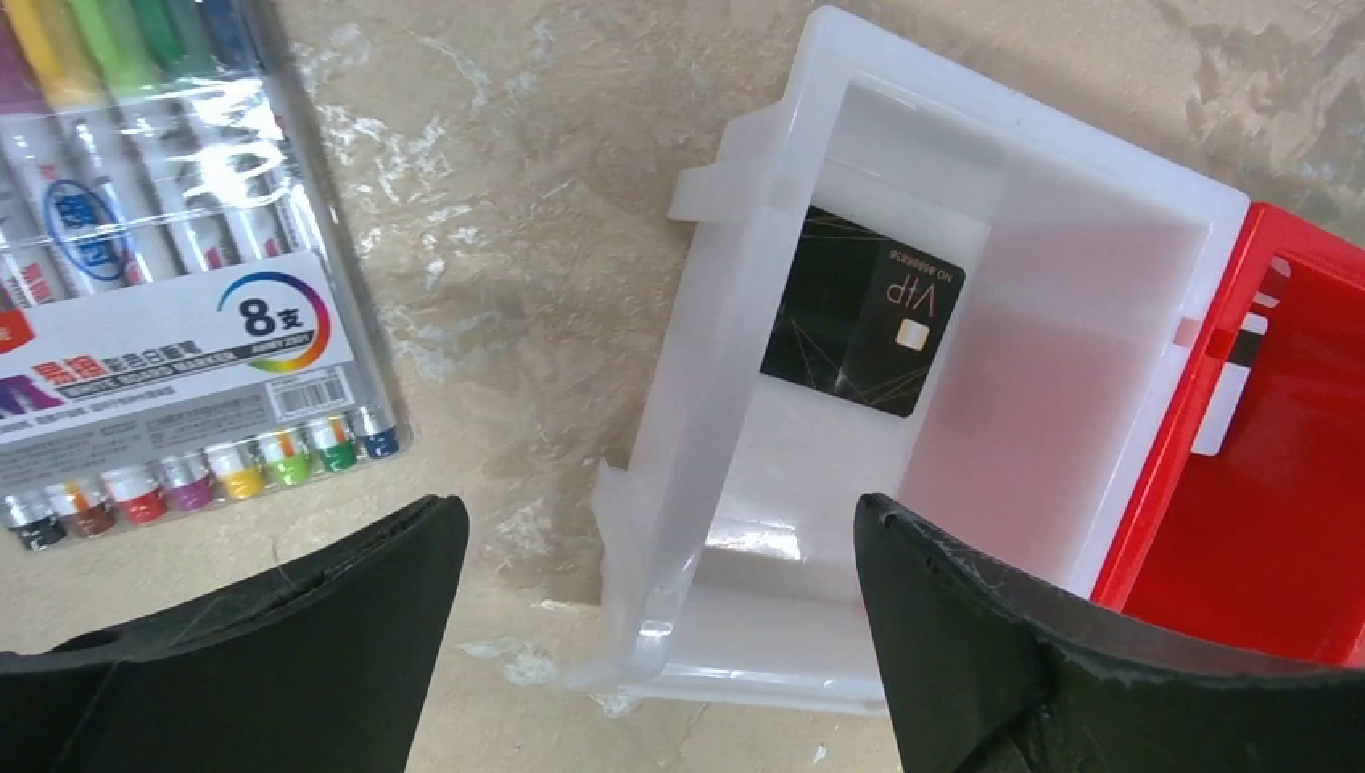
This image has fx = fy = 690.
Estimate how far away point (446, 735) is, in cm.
22.9
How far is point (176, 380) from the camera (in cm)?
17.2
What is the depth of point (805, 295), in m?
0.22
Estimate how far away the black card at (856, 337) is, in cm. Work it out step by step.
Physical span ~ 5.3 cm
Opposite edges: (837, 395), (889, 239)
Span in the image = sqrt((889 - 837)**2 + (395 - 239)**2) = 164 px
Distance = focal length * physical span / span in the image = 690 * 5.3 / 164 = 22.3 cm
